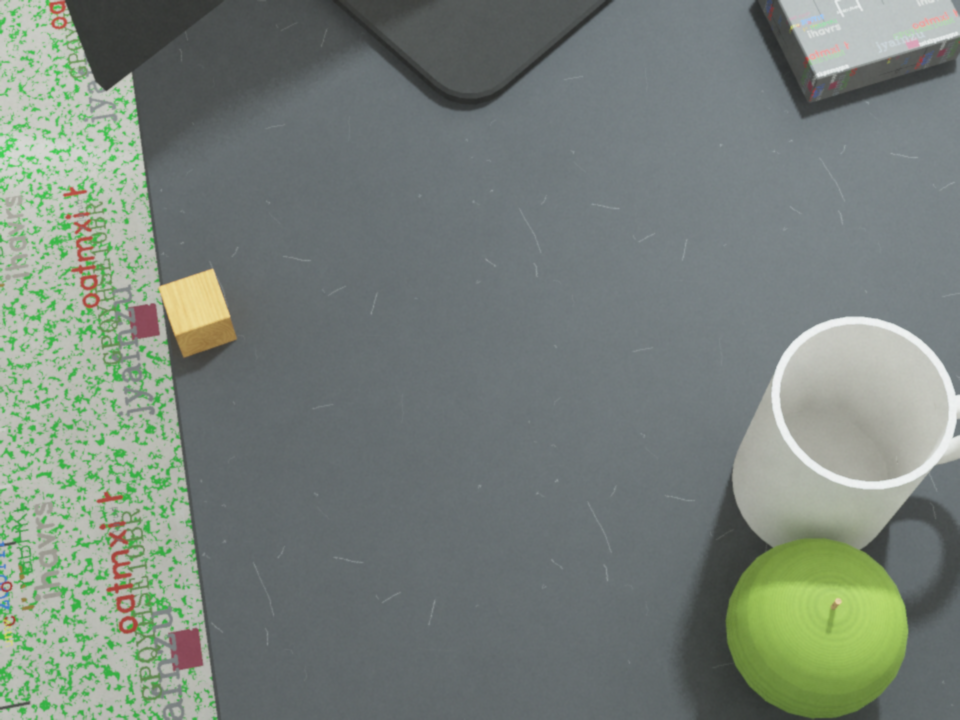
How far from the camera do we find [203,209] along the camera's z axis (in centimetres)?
85.3

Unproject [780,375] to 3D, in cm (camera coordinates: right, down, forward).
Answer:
(12.9, 0.7, 70.1)

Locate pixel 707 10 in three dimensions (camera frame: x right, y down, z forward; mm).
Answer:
(126, -194, 905)

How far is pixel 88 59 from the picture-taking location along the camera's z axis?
733 mm

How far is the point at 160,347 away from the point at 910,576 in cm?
97.3

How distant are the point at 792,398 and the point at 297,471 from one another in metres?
0.243

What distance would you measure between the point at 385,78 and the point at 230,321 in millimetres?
173

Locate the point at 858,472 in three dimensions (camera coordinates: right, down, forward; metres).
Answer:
(0.185, 0.055, 0.796)

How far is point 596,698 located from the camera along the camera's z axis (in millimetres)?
756

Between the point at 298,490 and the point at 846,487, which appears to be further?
the point at 298,490

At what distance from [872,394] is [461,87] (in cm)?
27.4

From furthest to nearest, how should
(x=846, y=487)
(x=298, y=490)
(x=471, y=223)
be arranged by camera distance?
(x=471, y=223)
(x=298, y=490)
(x=846, y=487)

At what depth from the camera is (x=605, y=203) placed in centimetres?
85.7

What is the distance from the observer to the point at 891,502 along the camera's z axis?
709 millimetres

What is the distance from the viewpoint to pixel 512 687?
758mm

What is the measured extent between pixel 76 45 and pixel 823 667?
1.271m

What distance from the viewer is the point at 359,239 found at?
0.847 metres

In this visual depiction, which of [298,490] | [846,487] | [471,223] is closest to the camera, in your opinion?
[846,487]

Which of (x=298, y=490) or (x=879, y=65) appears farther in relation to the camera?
(x=879, y=65)

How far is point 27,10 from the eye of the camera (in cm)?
174.5

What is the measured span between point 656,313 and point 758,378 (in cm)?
6.1

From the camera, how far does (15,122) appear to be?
1.692 m
